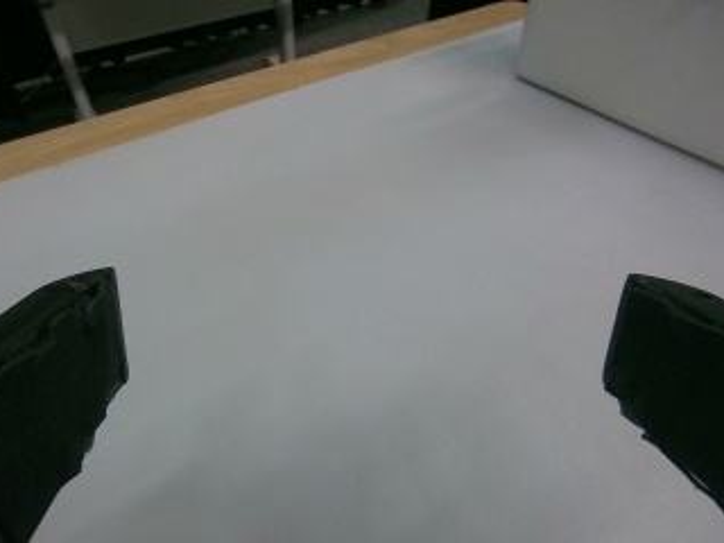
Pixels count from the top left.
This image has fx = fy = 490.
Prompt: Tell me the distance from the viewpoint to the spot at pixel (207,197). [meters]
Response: 0.306 meters

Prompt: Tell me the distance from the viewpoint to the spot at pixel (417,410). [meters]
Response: 0.209 meters

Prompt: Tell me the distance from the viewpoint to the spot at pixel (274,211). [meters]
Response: 0.299 meters

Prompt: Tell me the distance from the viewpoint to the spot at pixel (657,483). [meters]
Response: 0.194 meters

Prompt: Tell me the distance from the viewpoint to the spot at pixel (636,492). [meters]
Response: 0.191 meters

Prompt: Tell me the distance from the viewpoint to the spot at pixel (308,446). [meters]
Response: 0.195 meters

